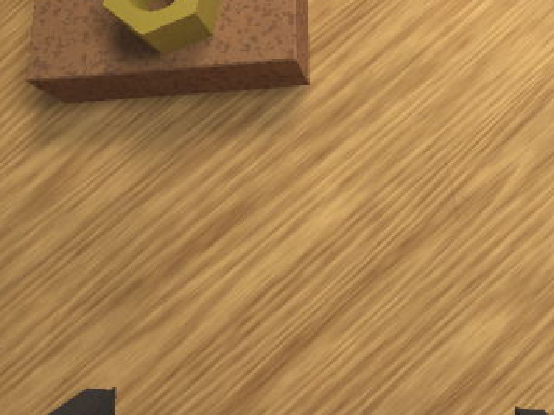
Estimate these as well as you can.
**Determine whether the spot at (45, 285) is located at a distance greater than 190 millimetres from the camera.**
Yes.

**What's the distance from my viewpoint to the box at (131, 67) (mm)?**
The depth is 254 millimetres.

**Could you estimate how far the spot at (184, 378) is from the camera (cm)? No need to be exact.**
Maybe 26 centimetres.

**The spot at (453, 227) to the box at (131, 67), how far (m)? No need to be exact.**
Close to 0.15 metres.

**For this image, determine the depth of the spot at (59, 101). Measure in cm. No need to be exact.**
It's 29 centimetres away.

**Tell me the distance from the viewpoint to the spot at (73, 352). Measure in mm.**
Somewhere near 271 millimetres.

